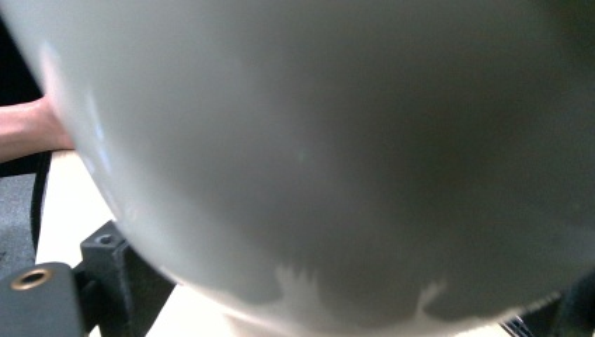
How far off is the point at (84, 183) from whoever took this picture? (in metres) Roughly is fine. That's 0.28 metres.
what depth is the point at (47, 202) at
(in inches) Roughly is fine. I'd say 10 inches.
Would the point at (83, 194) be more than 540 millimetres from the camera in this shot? no
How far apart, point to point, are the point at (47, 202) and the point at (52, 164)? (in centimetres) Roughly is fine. It comes to 6 centimetres.
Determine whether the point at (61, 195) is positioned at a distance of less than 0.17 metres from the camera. no
